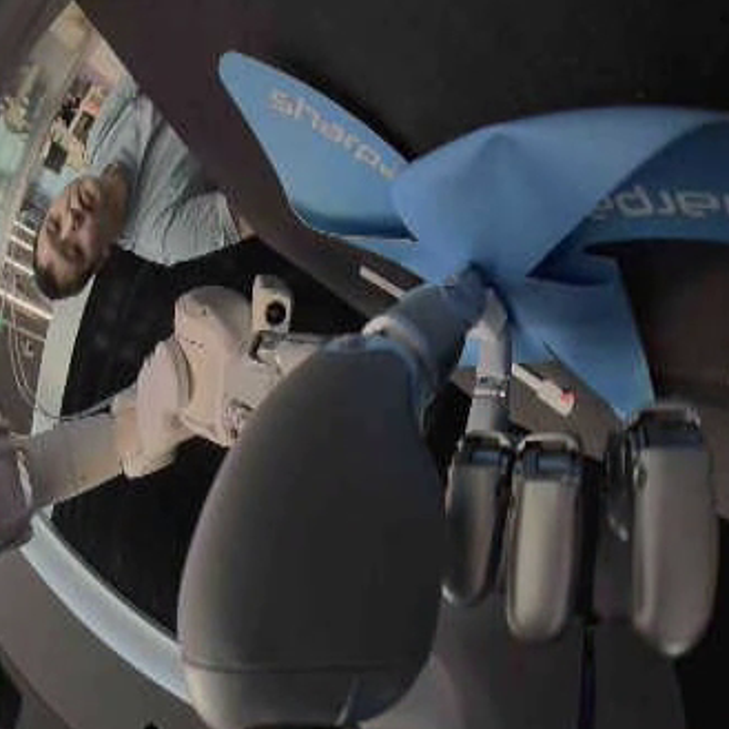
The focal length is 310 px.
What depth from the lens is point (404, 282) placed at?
0.26 metres

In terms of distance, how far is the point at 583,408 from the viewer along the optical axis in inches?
8.24

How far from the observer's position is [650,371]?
0.10 metres

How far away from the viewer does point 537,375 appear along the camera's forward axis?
22.7 cm

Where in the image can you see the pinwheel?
(552, 209)
